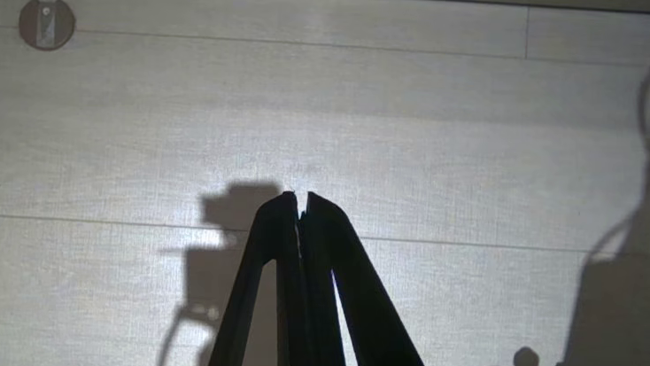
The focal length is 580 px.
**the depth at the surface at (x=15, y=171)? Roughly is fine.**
about 56 cm

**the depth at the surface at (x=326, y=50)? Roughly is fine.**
about 62 cm

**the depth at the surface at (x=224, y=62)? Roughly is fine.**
about 60 cm

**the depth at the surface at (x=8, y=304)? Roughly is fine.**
about 54 cm

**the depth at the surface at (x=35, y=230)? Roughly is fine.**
about 56 cm

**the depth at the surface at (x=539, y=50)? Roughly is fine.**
about 64 cm

